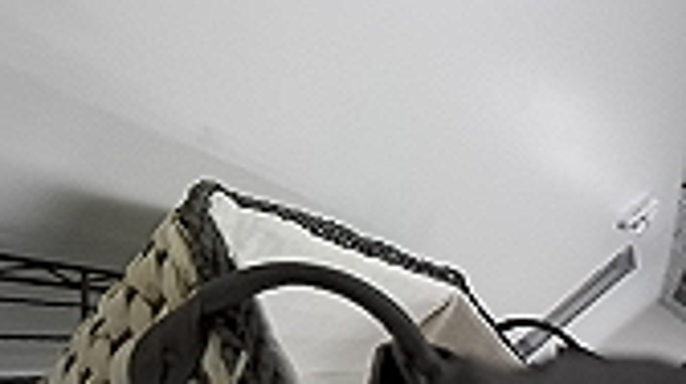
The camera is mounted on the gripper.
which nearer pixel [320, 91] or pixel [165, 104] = pixel [165, 104]
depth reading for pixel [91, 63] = 26 cm
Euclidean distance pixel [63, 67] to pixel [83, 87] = 2 cm
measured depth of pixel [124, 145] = 30 cm
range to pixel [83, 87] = 27 cm
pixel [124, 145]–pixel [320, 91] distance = 18 cm
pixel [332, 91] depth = 36 cm
